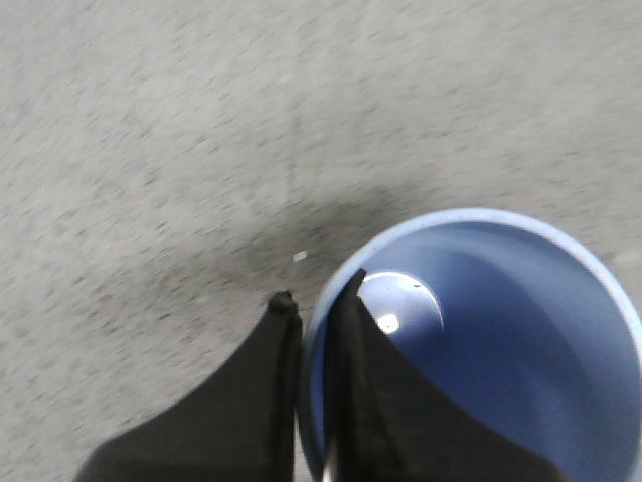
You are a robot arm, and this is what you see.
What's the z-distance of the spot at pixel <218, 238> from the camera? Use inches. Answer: 9.7 inches
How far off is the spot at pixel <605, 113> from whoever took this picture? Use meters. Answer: 0.257 meters
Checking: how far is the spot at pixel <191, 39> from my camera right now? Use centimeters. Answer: 26.1 centimeters
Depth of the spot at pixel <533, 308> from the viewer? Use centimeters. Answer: 14.3 centimeters
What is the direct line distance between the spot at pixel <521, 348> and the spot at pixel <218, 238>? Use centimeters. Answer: 15.1 centimeters
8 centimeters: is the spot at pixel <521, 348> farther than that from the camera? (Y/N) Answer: Y
